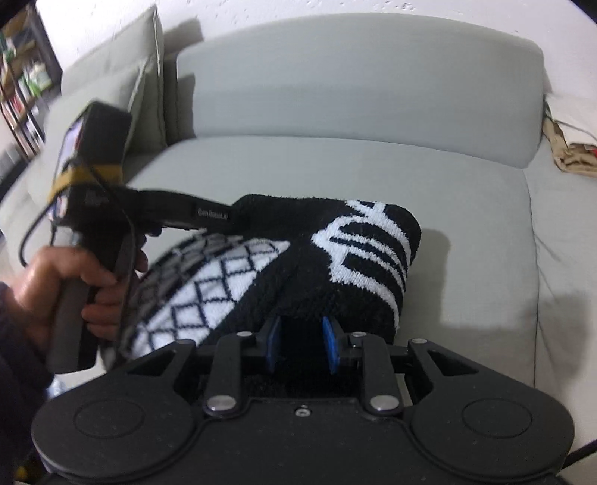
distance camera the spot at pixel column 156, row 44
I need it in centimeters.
51.5 centimetres

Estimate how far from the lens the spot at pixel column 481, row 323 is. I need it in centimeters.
24.4 centimetres

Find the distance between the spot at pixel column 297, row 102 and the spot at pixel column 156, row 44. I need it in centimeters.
48.1 centimetres

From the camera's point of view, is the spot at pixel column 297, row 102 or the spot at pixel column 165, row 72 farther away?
the spot at pixel column 165, row 72

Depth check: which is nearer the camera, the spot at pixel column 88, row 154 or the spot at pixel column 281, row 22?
the spot at pixel column 88, row 154

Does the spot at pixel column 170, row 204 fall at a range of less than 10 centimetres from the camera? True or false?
false

